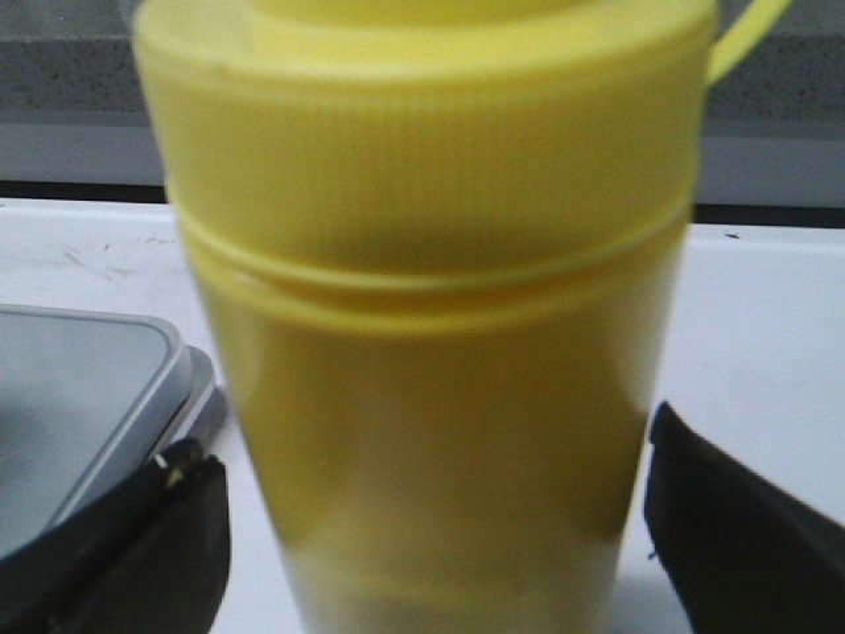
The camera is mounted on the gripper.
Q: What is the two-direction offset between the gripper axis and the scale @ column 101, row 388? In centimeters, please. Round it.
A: Left 10 centimeters, down 3 centimeters
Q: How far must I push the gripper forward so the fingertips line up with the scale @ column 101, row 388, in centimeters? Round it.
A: 9 centimeters
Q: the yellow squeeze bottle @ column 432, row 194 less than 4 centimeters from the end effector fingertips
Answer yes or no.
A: No
